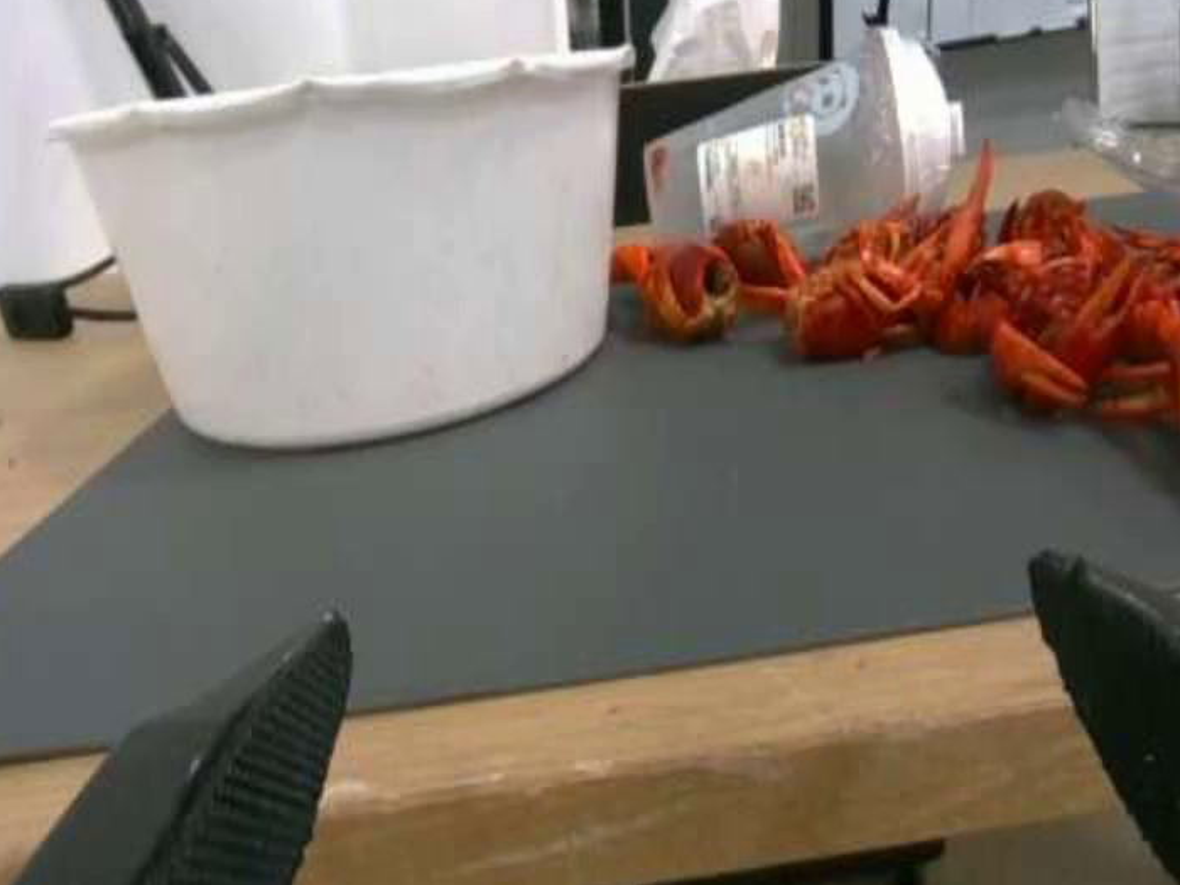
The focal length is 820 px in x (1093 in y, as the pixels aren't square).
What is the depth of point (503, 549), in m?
0.21
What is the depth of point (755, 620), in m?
0.17
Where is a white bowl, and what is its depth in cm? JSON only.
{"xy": [360, 257], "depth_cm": 26.1}
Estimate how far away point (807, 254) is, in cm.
41.7
